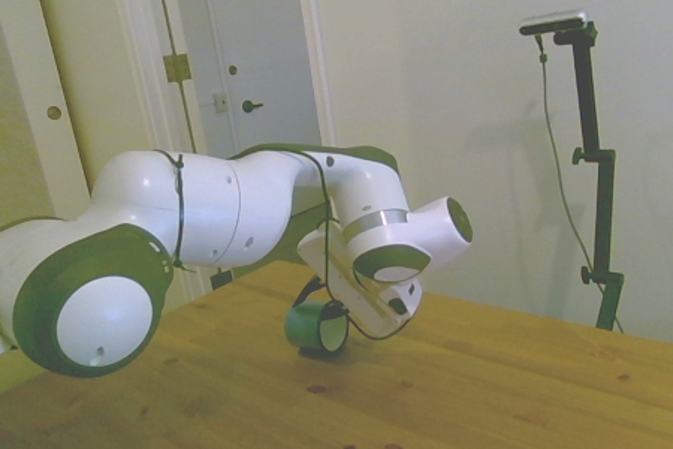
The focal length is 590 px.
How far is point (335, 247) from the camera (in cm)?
87.9
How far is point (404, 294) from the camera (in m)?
0.866
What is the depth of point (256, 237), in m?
0.559
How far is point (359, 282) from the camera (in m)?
0.876
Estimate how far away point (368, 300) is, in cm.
90.6
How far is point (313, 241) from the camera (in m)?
0.891
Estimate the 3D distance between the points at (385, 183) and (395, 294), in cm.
18.2
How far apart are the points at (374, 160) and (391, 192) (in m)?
0.048
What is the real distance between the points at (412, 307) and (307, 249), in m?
0.180
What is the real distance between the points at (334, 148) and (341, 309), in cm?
30.9
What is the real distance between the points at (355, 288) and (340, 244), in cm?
7.6
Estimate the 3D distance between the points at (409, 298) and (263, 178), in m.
0.375
